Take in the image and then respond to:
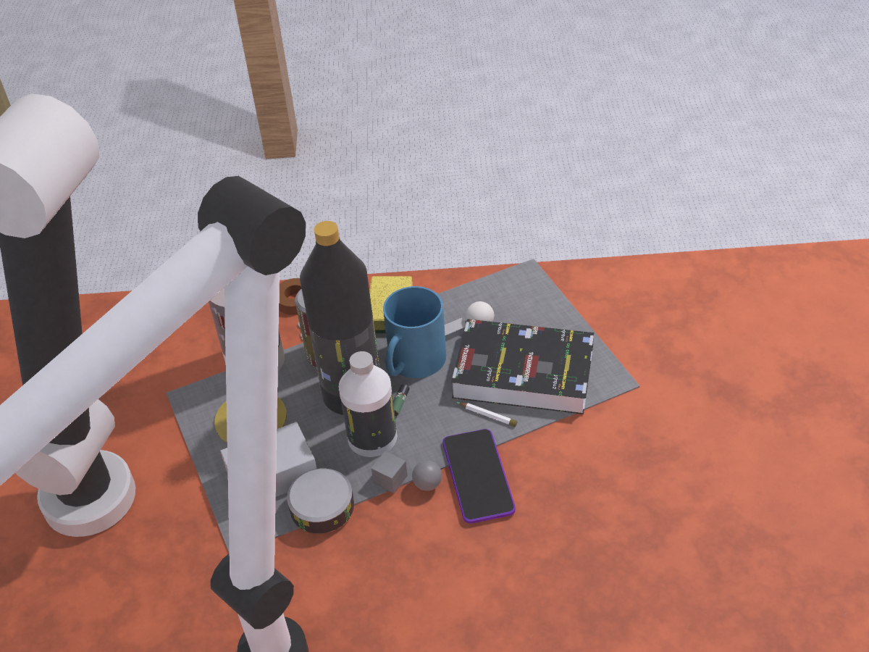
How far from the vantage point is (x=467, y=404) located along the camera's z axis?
1510 millimetres

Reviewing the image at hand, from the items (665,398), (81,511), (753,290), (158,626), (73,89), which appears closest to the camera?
(158,626)

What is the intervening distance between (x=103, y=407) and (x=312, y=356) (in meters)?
0.328

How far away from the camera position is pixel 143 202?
10.504 feet

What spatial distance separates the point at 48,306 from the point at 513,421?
654mm

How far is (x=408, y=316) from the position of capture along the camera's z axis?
5.207 feet

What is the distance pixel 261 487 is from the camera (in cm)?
103.3

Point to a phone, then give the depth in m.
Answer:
(478,476), 1.422 m

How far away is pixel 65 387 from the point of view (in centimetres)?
82.6

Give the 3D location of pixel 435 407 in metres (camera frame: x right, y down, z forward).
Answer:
(0.002, 0.117, 1.521)

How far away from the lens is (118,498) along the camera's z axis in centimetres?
139.8

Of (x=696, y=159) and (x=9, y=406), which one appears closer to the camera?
(x=9, y=406)

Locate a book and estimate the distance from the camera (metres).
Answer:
[523, 366], 1.522 metres

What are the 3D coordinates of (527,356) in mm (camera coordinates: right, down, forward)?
(134, 43, 1536)

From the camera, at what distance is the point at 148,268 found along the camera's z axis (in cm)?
298.8

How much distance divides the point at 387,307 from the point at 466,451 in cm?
24.3

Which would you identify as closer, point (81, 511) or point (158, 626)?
point (158, 626)

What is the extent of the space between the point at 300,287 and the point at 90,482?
476mm

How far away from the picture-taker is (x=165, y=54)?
3.800m
